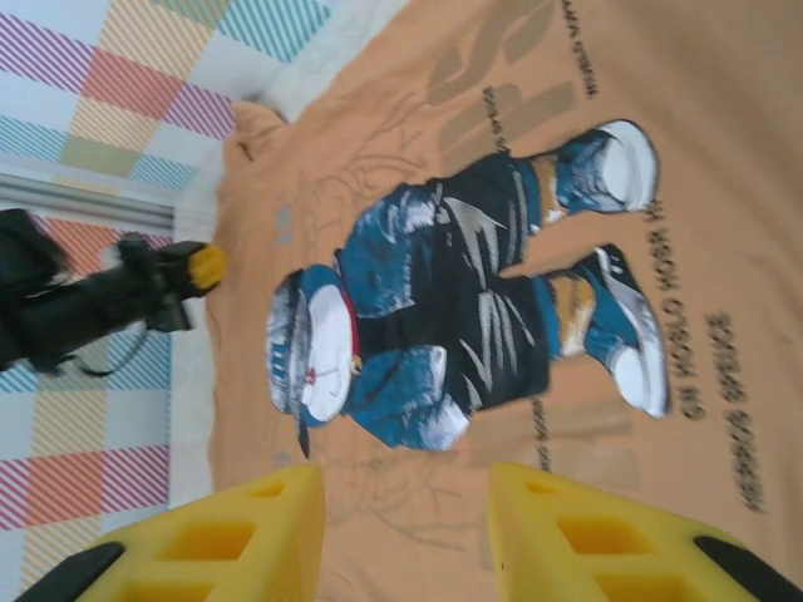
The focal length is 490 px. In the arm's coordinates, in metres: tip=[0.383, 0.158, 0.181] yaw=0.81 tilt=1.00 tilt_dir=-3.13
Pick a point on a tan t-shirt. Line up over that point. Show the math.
Tan t-shirt: pixel (617, 105)
Where the gripper would land: (702, 435)
Gap right in the image ≈ -0.018 m
Gap up in the image ≈ 0.157 m
Image right, in the arm's axes = (cos(yaw), sin(yaw)) = (cos(0.81), sin(0.81)) = (0.689, 0.724)
Image up, in the arm's axes = (-sin(yaw), cos(yaw)) = (-0.724, 0.689)
Move = gap right * image right + gap up * image up = -0.018 * (0.689, 0.724) + 0.157 * (-0.724, 0.689) = (-0.126, 0.095) m
Goal = tip + move = (0.383, 0.158) + (-0.126, 0.095) = (0.257, 0.253) m
Length of the move = sqrt((-0.126)^2 + 0.095^2) = 0.158 m
Lined up before the move (within 0.02 m)? 0.158 >= 0.02, so no
